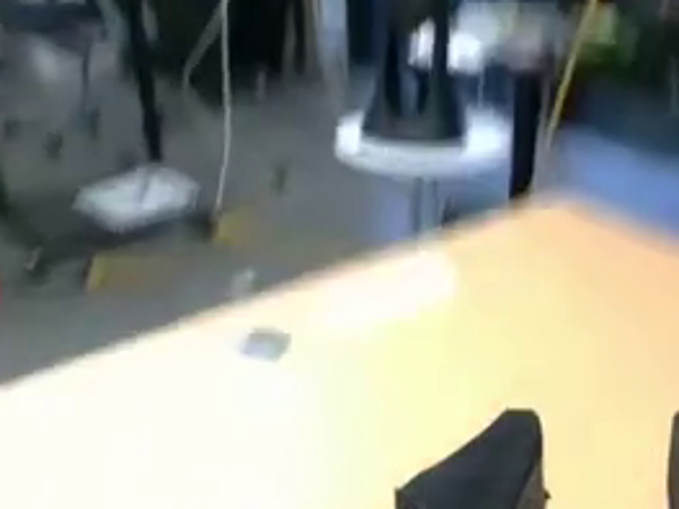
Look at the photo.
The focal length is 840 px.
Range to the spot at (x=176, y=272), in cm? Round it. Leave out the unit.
265
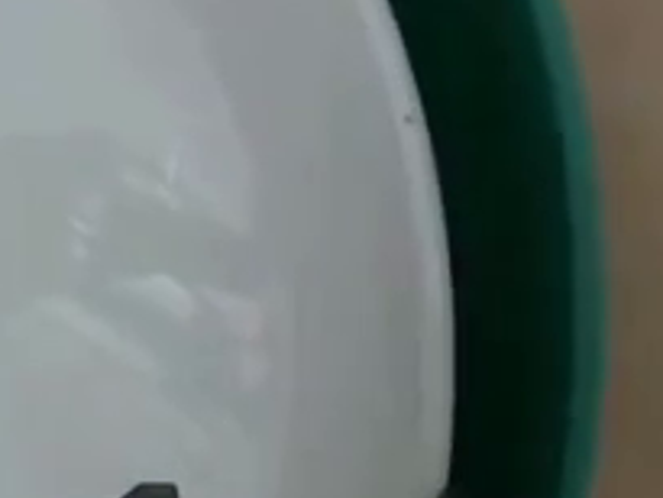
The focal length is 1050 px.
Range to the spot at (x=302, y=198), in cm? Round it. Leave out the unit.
14
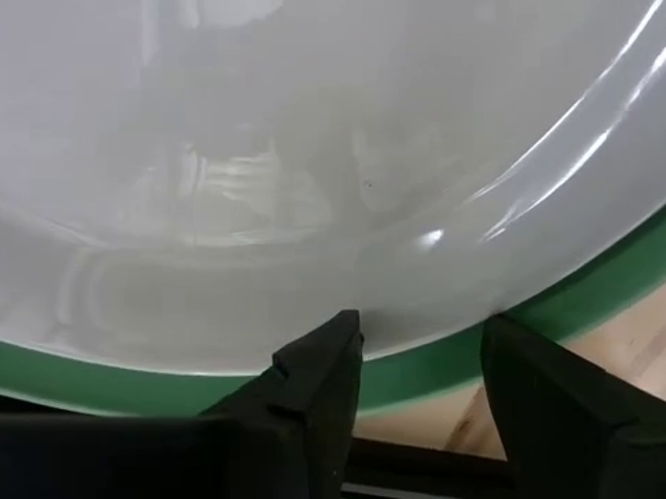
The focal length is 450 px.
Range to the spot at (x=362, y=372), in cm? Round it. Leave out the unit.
12
